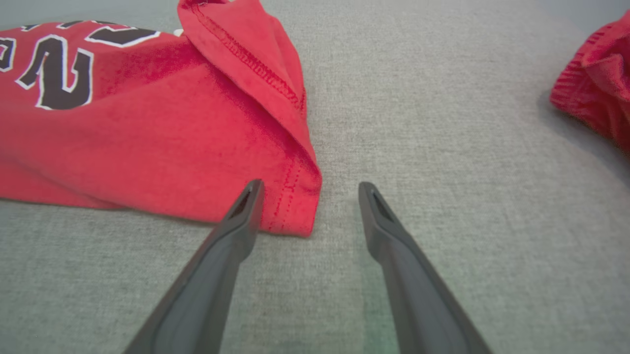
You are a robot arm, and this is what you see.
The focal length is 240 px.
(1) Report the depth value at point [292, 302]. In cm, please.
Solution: 9.3 centimeters.
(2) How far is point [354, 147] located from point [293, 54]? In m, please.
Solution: 0.067 meters.
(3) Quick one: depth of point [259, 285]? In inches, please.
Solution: 3.8 inches.
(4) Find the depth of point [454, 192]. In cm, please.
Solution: 11.8 centimeters.
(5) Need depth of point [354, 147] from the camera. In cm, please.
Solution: 13.3 centimeters.
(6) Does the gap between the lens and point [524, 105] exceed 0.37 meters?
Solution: Nope.
